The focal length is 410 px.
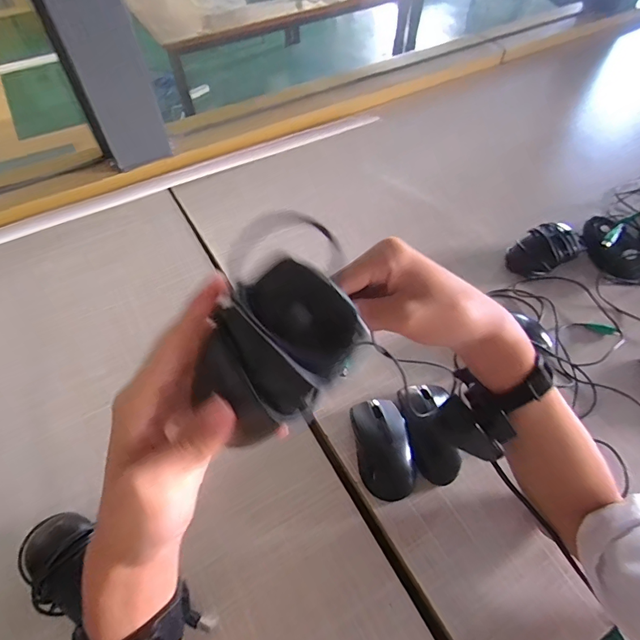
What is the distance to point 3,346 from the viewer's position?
2.051ft

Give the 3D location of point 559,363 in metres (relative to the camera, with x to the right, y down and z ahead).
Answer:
(0.292, 0.055, 0.503)

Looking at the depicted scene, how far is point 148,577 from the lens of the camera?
0.701 ft

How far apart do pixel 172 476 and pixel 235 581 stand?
10.70 inches

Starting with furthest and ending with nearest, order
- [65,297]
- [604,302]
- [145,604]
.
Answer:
[604,302] > [65,297] > [145,604]

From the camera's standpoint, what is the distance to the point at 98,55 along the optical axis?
584 millimetres

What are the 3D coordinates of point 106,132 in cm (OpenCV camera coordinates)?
(-33.2, -29.0, 65.1)

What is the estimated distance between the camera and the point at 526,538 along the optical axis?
401 millimetres

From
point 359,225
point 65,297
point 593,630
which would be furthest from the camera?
point 359,225

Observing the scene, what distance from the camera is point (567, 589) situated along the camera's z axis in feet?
1.242

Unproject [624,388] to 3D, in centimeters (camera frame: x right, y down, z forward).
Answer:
(35.5, 8.1, 48.1)

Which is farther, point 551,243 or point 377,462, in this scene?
point 551,243

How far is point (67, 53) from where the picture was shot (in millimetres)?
568

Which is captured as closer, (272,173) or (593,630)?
(593,630)

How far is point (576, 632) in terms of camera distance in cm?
35.9

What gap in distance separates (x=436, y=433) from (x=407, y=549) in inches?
4.64

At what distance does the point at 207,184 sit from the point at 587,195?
29.51 inches

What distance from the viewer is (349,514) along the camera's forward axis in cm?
41.1

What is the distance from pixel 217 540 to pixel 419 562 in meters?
0.201

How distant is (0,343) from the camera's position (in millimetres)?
624

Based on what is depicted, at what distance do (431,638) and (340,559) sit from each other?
10.0 centimetres

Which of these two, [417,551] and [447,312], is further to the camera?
[417,551]

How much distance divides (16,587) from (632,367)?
713 mm
